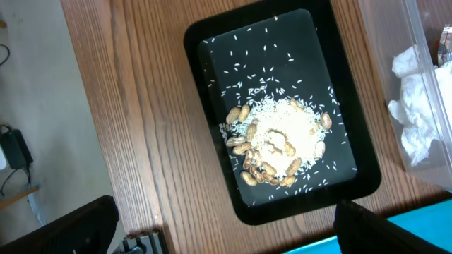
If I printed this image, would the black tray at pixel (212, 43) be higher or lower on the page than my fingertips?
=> higher
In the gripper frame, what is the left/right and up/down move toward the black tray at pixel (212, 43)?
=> 20 millimetres to the left and 37 millimetres up
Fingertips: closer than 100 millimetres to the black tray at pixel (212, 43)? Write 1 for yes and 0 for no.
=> 0
